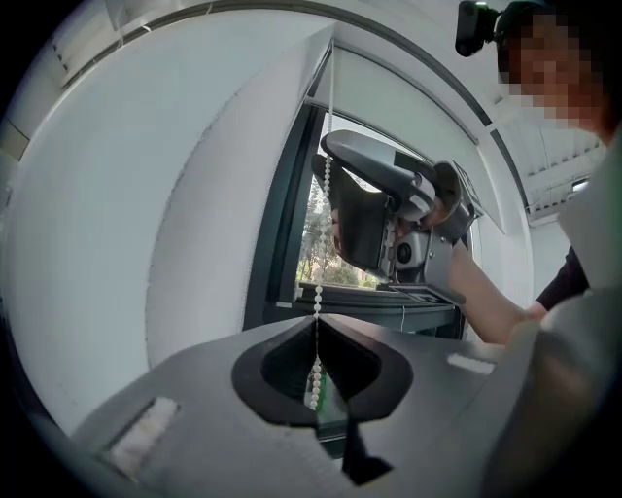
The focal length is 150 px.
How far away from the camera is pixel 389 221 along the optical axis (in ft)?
0.445

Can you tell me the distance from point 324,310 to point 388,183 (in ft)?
0.940

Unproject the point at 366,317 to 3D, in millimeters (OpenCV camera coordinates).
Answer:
(138, 179, 338)

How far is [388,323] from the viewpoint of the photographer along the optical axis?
0.352m

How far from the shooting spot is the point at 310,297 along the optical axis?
1.031ft

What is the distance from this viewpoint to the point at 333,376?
80 millimetres

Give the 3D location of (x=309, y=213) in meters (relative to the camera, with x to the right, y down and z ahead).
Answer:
(-0.007, -0.082, 0.352)

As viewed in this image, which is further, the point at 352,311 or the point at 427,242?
the point at 352,311

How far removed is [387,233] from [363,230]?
24 mm

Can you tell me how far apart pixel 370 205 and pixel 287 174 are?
0.223m

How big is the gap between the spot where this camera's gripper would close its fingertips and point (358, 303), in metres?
0.268

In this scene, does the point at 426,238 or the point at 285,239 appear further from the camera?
the point at 285,239

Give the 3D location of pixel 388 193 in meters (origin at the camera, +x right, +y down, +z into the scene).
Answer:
(0.069, -0.049, 0.121)

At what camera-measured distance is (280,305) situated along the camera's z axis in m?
0.289

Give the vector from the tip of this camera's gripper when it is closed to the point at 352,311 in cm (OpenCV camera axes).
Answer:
(8.9, 10.3, 22.1)

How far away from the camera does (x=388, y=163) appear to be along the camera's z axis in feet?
0.333

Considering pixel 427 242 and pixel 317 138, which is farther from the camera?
pixel 317 138

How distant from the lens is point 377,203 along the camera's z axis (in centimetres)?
13.7

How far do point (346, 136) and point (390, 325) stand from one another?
0.441 m

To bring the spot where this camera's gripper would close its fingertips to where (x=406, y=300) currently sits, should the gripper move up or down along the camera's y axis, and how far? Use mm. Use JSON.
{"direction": "down", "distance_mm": 104}

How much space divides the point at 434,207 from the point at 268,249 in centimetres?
25.2

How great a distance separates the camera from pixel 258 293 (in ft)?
0.808

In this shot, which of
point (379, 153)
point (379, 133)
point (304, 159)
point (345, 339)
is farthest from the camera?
point (379, 133)

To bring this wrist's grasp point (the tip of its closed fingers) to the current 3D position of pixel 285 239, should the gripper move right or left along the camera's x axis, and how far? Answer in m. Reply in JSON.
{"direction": "left", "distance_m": 0.067}

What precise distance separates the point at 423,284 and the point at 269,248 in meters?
0.237

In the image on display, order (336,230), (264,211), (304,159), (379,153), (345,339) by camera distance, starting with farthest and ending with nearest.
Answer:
1. (304,159)
2. (264,211)
3. (336,230)
4. (379,153)
5. (345,339)

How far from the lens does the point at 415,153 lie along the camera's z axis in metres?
0.611
